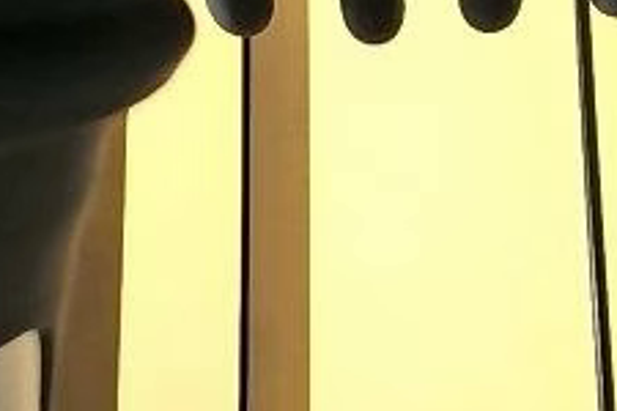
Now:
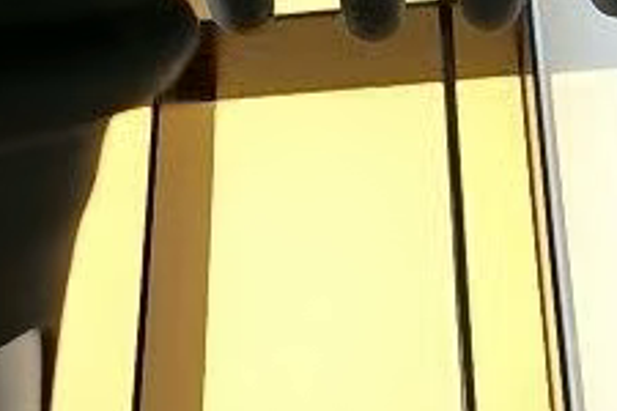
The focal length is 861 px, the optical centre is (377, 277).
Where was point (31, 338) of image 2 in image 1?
on the gripper
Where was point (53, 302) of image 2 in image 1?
on the gripper
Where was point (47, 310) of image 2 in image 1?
on the gripper
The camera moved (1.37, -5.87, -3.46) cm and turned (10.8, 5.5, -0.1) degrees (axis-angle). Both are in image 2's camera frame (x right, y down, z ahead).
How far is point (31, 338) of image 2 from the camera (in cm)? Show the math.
Match in image 1: it moves with the camera, so can't triangulate
Depth by eye ≈ 6.9 cm
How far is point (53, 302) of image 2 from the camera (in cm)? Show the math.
Match in image 1: it moves with the camera, so can't triangulate
Depth by eye ≈ 7.0 cm
